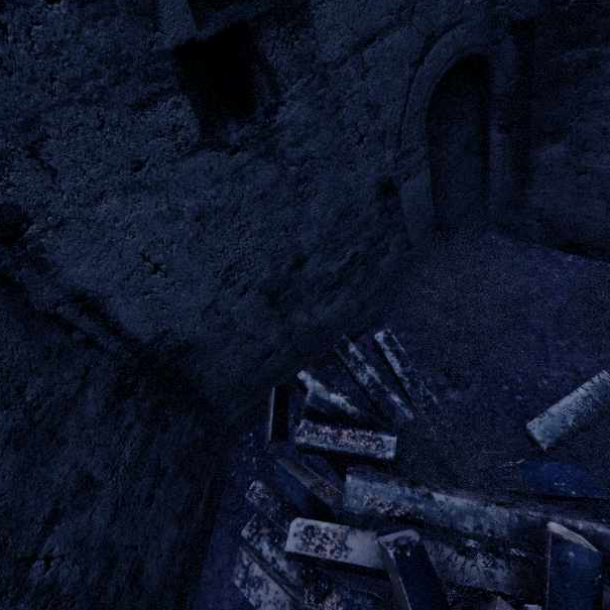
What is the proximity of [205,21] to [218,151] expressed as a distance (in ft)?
2.58

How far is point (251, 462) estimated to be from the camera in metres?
2.96

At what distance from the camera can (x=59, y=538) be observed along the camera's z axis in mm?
1653

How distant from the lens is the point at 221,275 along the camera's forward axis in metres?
2.36

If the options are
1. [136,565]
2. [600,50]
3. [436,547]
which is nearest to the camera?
[436,547]

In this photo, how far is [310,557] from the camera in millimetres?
1864

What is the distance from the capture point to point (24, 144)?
60.4 inches

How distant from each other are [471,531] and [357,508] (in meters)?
0.64

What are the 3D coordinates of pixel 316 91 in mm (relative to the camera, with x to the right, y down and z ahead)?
(73, -1432, 2152)

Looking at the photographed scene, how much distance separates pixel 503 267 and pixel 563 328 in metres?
0.76

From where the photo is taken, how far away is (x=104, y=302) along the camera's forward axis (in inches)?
79.6

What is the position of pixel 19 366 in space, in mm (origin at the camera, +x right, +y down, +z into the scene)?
(-1454, 313, 1633)

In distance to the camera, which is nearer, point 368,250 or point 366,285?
point 368,250

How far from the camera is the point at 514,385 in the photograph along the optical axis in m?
2.55

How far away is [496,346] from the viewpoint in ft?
8.92

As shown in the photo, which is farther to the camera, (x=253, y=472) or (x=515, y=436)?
(x=253, y=472)

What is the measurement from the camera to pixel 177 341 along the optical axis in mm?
2402

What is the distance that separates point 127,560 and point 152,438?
0.69 metres

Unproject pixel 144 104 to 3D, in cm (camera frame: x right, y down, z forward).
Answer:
(-86, -107, 171)

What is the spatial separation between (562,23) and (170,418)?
4.10 metres

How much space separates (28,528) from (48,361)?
0.80 metres

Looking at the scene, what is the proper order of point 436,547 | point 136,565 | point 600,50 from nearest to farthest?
point 436,547
point 136,565
point 600,50

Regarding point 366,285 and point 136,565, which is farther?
point 366,285
